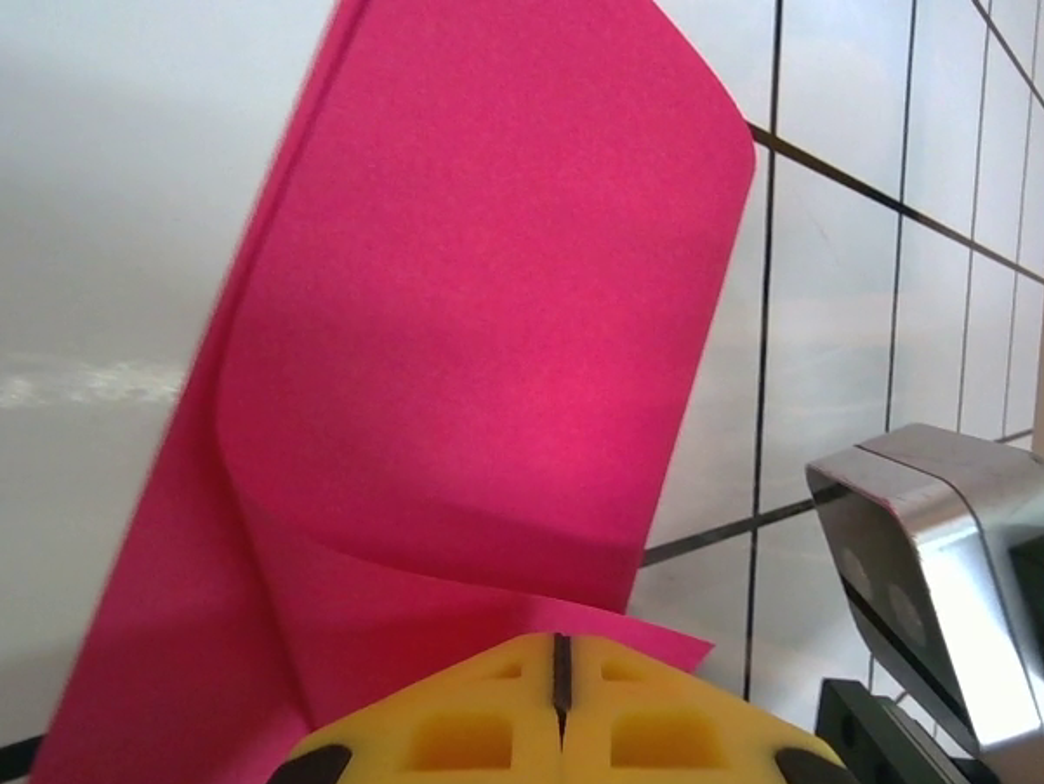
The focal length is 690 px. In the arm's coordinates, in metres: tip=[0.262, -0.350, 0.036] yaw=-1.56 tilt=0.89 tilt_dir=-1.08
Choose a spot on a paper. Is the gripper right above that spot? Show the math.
Paper: pixel (407, 477)
Where the gripper would land: (448, 624)
Error right in the picture ≈ -0.006 m
Error up in the picture ≈ 0.024 m
Picture right, in the arm's axes = (cos(yaw), sin(yaw)) = (cos(-1.56), sin(-1.56)) = (0.011, -1.000)
Picture up, in the arm's axes = (-sin(yaw), cos(yaw)) = (1.000, 0.011)
Move = error right × picture right + error up × picture up = -0.006 × (0.011, -1.000) + 0.024 × (1.000, 0.011) = (0.024, 0.006) m
New position = tip + move = (0.262, -0.350) + (0.024, 0.006) = (0.286, -0.344) m
Distance to move = √(0.024² + 0.006²) = 0.025 m
Lined up (within 0.02 m)? 0.025 ≥ 0.02, so no
